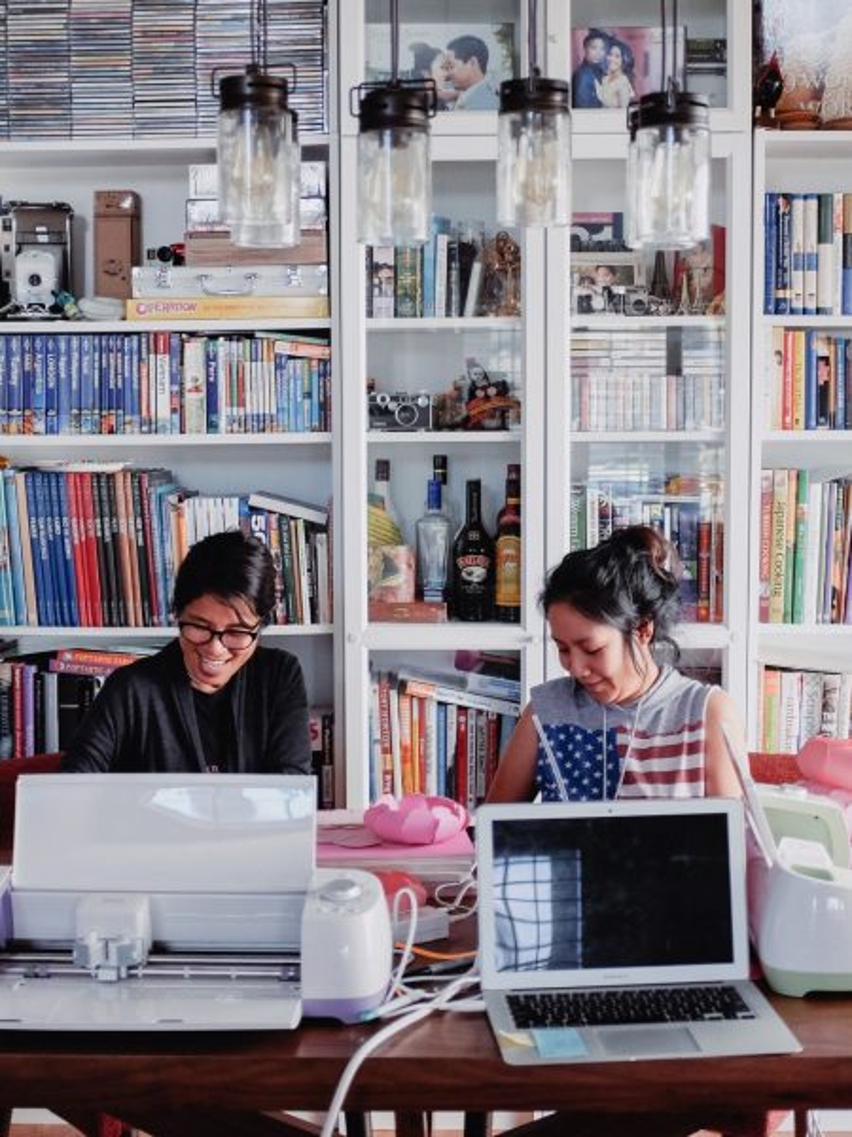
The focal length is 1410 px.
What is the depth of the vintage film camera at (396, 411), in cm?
327.3
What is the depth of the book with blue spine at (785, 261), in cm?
321.9
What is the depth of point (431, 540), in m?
3.346
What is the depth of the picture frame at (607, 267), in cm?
323.6
